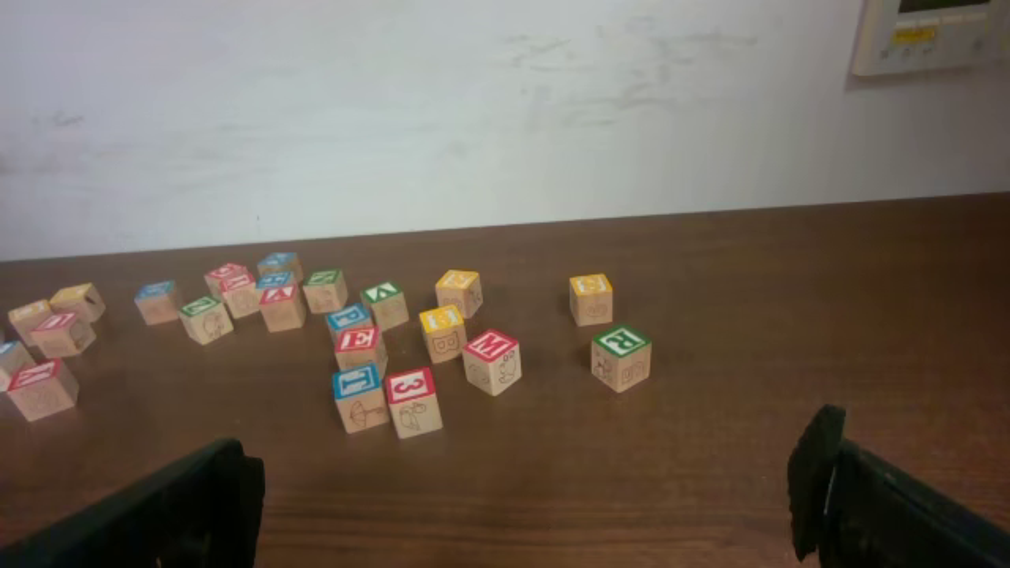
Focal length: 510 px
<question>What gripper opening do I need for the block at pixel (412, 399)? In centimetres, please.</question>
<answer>About 3.1 cm, judging by the image.</answer>
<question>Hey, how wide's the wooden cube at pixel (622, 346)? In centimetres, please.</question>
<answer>About 3.8 cm, judging by the image.</answer>
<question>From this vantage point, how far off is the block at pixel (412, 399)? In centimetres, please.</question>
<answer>About 32.7 cm.</answer>
